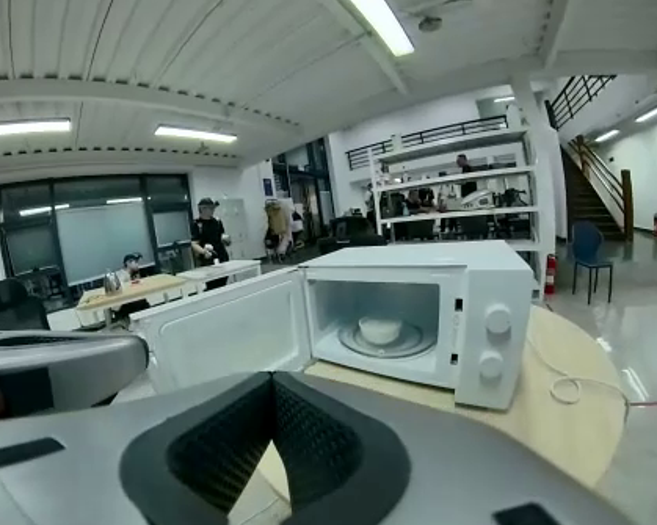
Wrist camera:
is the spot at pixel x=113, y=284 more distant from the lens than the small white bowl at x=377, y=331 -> yes
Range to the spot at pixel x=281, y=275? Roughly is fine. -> Around 49 centimeters.
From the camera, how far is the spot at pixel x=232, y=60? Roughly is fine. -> Its depth is about 180 centimeters.
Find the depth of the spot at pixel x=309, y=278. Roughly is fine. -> I'd estimate 54 centimeters.
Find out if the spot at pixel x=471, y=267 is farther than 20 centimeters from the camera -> yes
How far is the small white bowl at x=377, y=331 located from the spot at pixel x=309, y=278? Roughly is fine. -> roughly 20 centimeters
